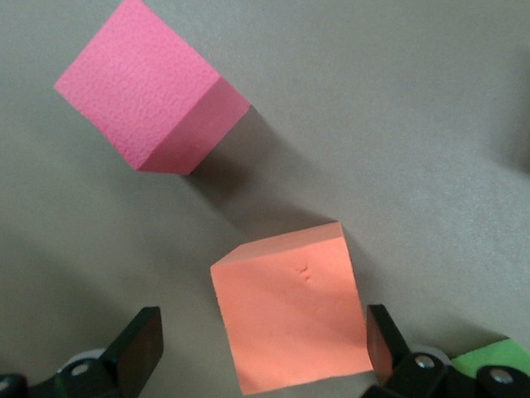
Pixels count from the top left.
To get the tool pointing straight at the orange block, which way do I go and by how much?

Right 1.0 centimeters, up 1.2 centimeters.

